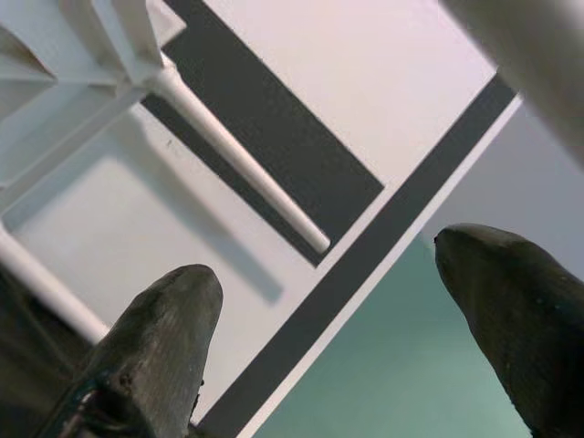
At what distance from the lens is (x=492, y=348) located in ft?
0.250

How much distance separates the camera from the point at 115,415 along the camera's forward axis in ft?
0.183

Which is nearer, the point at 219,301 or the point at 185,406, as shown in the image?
the point at 185,406

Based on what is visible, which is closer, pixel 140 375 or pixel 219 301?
pixel 140 375

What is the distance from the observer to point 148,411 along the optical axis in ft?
0.197

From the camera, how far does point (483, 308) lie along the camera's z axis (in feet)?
0.258

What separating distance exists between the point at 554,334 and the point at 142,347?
0.226 ft

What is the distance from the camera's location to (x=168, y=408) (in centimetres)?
6.6

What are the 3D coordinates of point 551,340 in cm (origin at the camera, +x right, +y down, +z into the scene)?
(4.4, 2.2, 6.2)

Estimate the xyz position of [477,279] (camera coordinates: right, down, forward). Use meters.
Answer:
(0.040, 0.014, 0.080)

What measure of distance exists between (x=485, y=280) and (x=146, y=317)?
68mm

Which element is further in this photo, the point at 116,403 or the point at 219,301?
the point at 219,301

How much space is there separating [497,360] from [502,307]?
0.036ft

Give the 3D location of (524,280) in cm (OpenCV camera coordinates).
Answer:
(4.3, 1.3, 6.9)

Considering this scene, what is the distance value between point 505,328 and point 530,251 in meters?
0.016

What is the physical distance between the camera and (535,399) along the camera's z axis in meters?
0.064

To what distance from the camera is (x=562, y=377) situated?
0.060 m

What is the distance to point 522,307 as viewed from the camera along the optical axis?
69mm

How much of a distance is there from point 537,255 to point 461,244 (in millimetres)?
17

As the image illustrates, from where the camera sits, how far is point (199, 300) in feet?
0.277

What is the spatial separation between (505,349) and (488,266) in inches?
0.64
